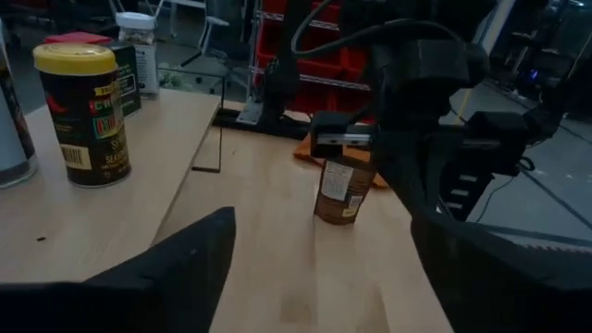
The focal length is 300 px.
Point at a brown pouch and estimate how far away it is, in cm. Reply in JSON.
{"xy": [348, 174], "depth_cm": 44.4}
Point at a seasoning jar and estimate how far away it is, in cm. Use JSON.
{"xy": [136, 23], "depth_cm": 37.6}
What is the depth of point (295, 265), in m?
0.406
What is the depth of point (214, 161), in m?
0.592
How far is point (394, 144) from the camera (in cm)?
25.7
